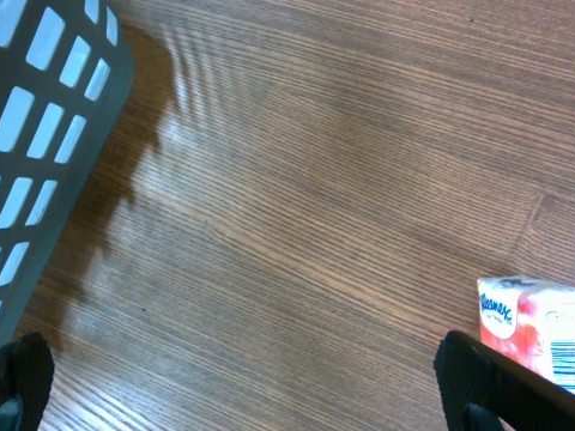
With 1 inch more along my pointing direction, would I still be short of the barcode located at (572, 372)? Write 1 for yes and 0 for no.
1
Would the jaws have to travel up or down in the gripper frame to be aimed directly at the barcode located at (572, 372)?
down
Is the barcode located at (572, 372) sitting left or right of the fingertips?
right
